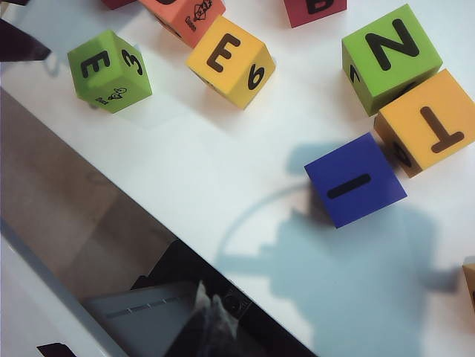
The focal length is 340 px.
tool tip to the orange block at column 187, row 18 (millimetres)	280
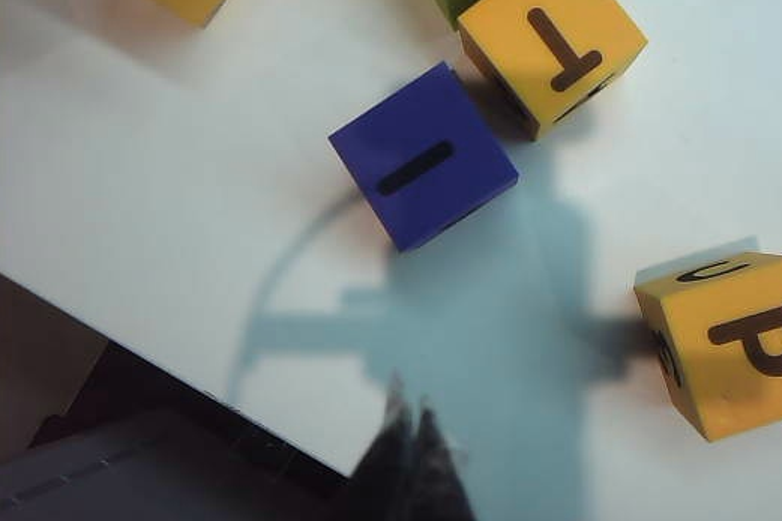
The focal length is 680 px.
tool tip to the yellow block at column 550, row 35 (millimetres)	177
